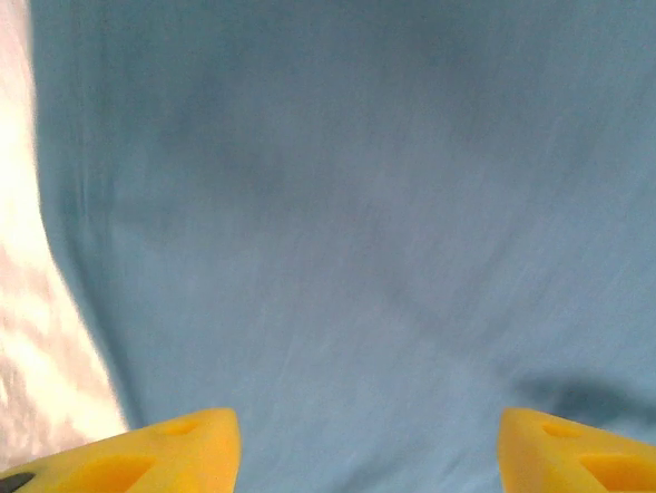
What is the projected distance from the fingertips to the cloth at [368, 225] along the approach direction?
0.079 metres.
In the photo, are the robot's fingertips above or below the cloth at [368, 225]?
Below.
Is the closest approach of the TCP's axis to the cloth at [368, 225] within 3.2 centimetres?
yes
